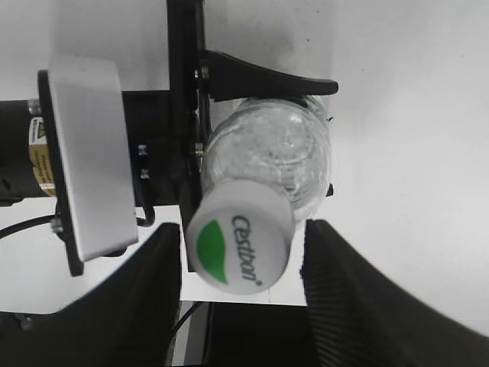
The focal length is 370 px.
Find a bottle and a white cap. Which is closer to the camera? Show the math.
Bottle: pixel (265, 164), depth ≈ 15.7 cm
White cap: pixel (241, 228), depth ≈ 10.5 cm
Comparison: 10.5 < 15.7
Closer: white cap
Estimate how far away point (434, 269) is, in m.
0.29
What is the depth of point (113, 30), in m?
0.27
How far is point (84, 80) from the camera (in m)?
0.12
